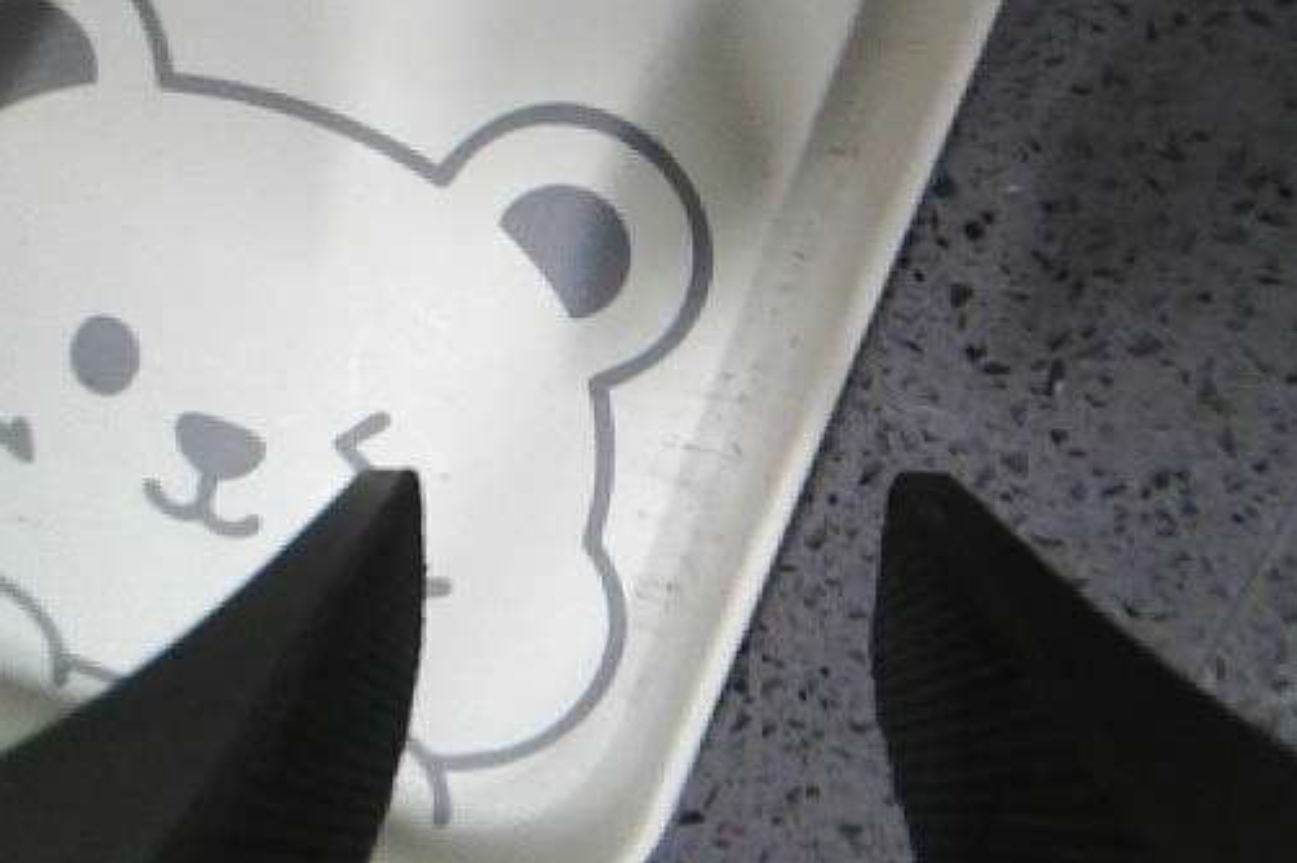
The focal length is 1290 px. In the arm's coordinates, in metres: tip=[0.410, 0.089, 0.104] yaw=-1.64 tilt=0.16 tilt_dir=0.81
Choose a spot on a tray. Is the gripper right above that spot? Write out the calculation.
Tray: at (363, 99)
Where the gripper would land: (694, 406)
Offset right in the picture: about -0.042 m
Offset up in the picture: about 0.035 m
Picture right, in the arm's axes = (cos(yaw), sin(yaw)) = (cos(-1.64), sin(-1.64)) = (-0.069, -0.998)
Picture up, in the arm's axes = (-sin(yaw), cos(yaw)) = (0.998, -0.069)
Move = offset right * picture right + offset up * picture up = -0.042 * (-0.069, -0.998) + 0.035 * (0.998, -0.069) = (0.038, 0.040) m
Target = tip + move = (0.410, 0.089) + (0.038, 0.040) = (0.448, 0.129) m
Distance to move = sqrt(0.038^2 + 0.040^2) = 0.055 m
Lined up (within 0.02 m)? 0.055 >= 0.02, so no
